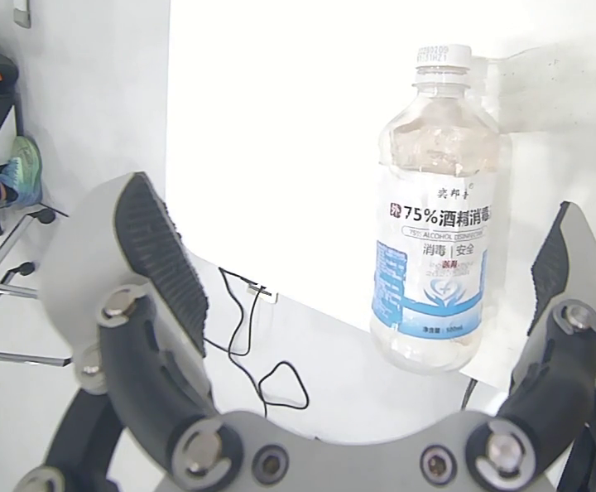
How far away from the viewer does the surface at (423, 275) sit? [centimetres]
20.5 centimetres
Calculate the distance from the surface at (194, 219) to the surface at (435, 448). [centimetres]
34.1 centimetres
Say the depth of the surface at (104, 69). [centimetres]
129.8 centimetres
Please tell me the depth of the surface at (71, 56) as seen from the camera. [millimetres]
1374 millimetres
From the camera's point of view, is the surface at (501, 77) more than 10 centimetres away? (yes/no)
yes
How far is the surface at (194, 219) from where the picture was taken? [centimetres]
38.0 centimetres
